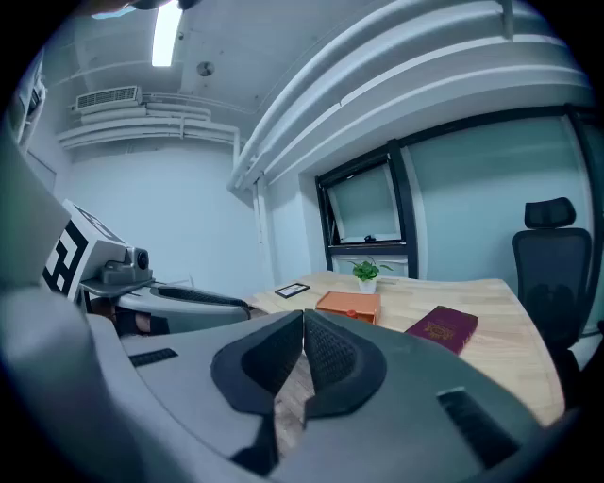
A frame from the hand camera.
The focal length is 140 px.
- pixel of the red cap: Can't see any red cap
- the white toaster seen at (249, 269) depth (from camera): Not in view
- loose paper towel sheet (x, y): Not in frame
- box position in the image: (347, 304)
